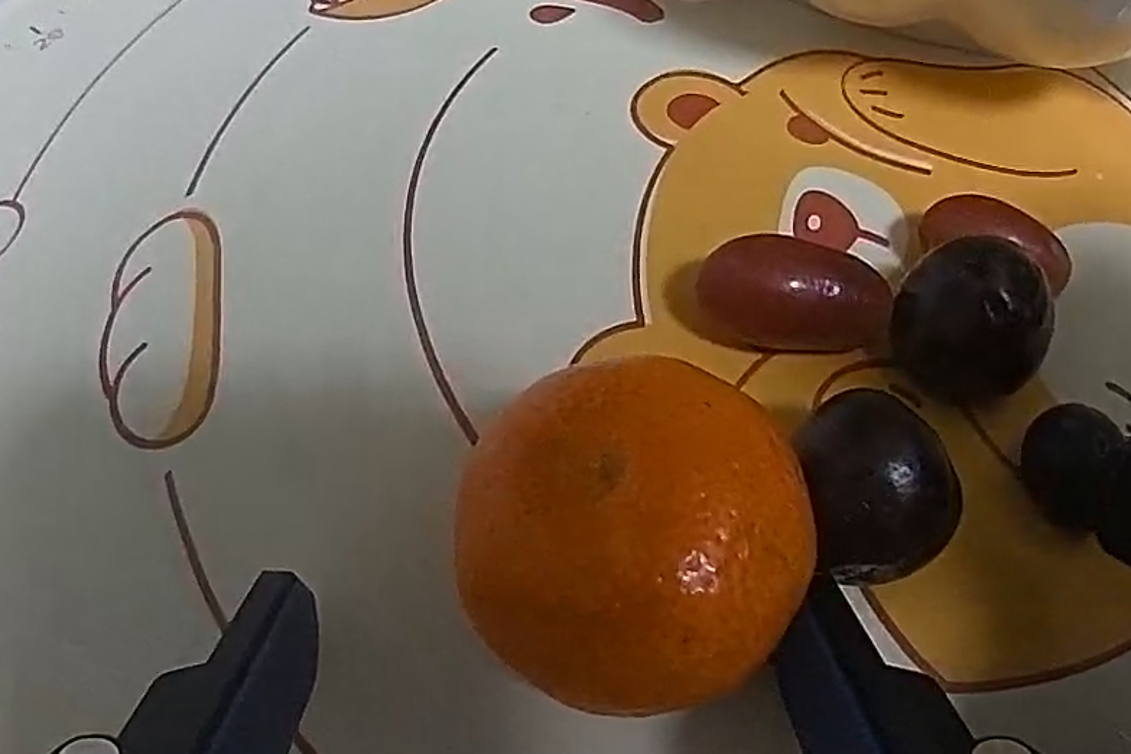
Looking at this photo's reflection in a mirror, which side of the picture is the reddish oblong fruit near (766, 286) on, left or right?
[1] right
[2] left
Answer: 2
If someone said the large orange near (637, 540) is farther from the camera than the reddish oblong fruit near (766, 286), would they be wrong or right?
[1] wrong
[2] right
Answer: 1
